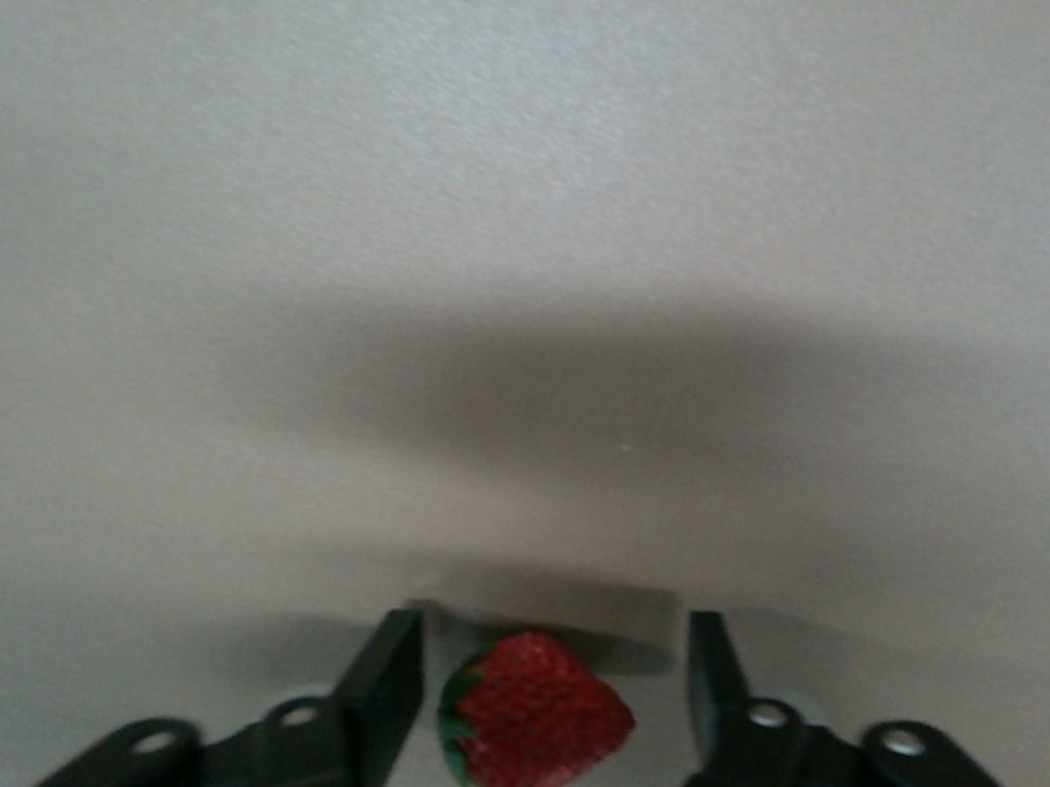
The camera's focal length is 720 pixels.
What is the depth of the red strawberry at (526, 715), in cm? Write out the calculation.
Actual size: about 3.2 cm
Edges: (450, 767), (589, 674)
Size in the image = sqrt((589 - 450)^2 + (767 - 674)^2) = 167 px
Distance = focal length * actual size / size in the image = 720 * 3.2 / 167 = 13.8 cm
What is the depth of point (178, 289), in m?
0.140
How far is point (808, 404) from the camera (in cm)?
14.7
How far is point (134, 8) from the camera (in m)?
0.129
